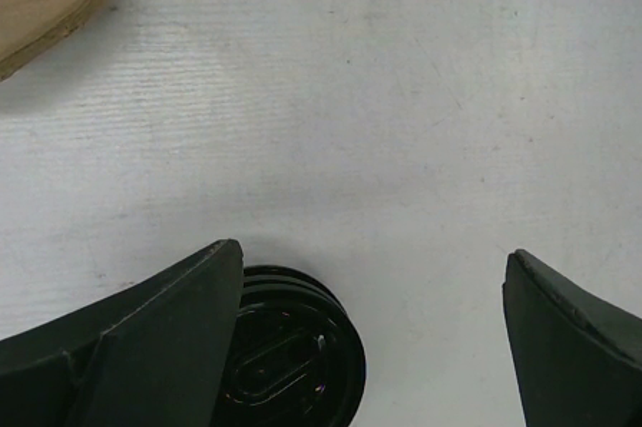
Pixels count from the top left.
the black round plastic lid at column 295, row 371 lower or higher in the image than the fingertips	lower
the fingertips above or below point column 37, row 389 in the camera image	above
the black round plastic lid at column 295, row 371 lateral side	left
